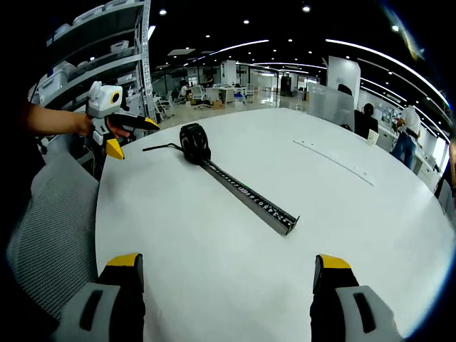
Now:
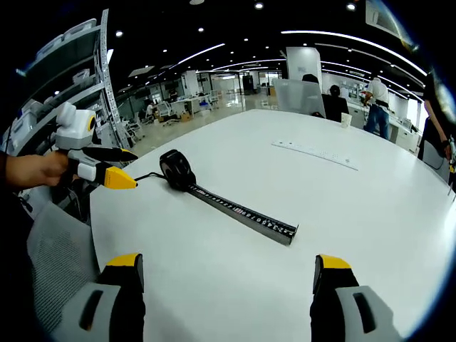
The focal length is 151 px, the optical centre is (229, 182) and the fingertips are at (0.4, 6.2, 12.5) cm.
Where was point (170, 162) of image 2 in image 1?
[189, 133]
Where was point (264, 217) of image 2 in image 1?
[267, 202]
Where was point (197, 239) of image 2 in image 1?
[196, 209]
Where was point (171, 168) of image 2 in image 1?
[189, 139]
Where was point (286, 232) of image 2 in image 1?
[285, 221]
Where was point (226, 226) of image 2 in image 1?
[229, 204]
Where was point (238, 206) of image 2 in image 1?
[244, 187]
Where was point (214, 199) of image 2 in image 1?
[223, 176]
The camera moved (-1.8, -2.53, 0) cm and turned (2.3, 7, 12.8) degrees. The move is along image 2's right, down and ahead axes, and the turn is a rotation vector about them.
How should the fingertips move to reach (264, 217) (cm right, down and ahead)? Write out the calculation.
In image 1: (267, 202)
Lens distortion: too large to triangulate
Depth ≈ 22.8 cm
Right of the camera ≈ 5.5 cm
Down from the camera ≈ 5.6 cm
Offset = (right, down, depth) - fingertips = (5.5, 5.6, 22.8) - (0.4, 6.2, 12.5) = (5.1, -0.6, 10.3) cm
Is that point where the fingertips would close? no
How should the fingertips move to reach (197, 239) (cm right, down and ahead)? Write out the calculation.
In image 1: (196, 209)
Lens distortion: too large to triangulate
Depth ≈ 22.4 cm
Right of the camera ≈ -5.1 cm
Down from the camera ≈ 9.1 cm
Offset = (right, down, depth) - fingertips = (-5.1, 9.1, 22.4) - (0.4, 6.2, 12.5) = (-5.5, 2.9, 9.9) cm
Is that point where the fingertips would close? no
